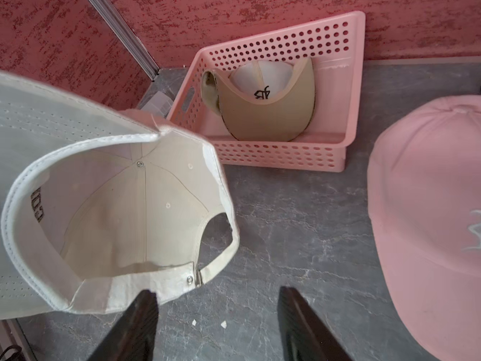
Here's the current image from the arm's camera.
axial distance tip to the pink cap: 5.4 in.
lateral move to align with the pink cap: 9.1 in right.
